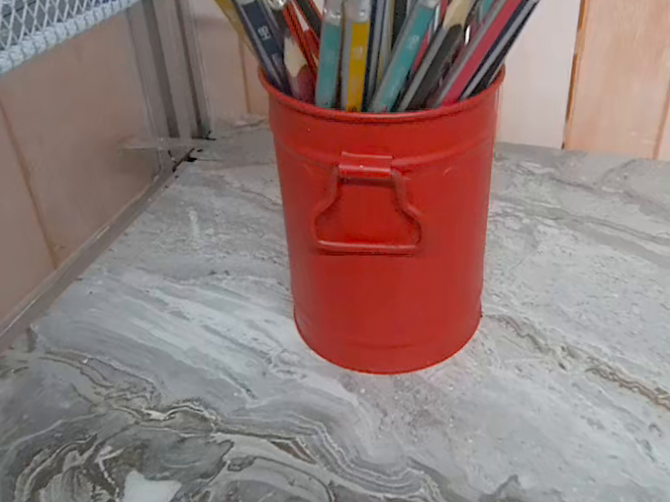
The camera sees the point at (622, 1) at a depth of thirty-nine centimetres.
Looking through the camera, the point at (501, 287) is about thirty-three centimetres away.
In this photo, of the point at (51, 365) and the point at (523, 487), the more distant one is the point at (51, 365).
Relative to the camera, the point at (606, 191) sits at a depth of thirty-nine centimetres.
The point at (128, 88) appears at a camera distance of forty-eight centimetres.
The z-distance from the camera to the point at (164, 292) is thirty-four centimetres.
